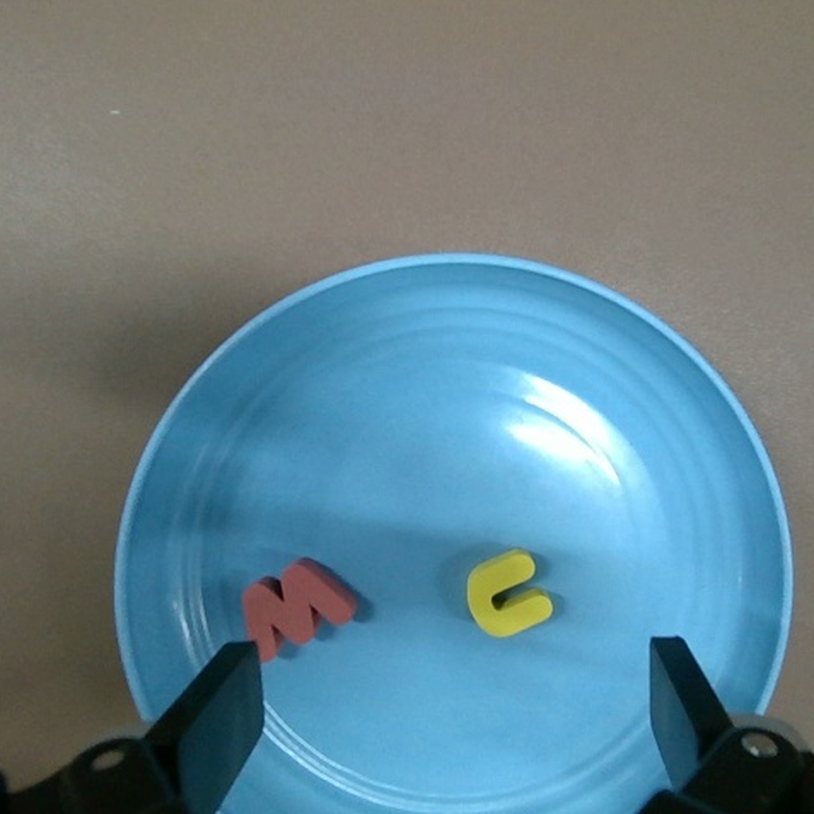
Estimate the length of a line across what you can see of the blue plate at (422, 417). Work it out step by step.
Real span ≈ 19.0 cm
Edges: (120, 534), (787, 534)
Span in pixels = 787 - 120 = 667 px
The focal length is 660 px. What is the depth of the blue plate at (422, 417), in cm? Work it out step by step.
Depth = focal length * real span / span in pixels = 660 * 19.0 / 667 = 18.8 cm
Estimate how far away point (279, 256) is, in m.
0.207
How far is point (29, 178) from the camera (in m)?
0.201
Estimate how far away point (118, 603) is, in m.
0.185
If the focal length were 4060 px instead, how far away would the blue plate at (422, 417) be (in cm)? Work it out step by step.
Depth = focal length * real span / span in pixels = 4060 * 19.0 / 667 = 115.7 cm
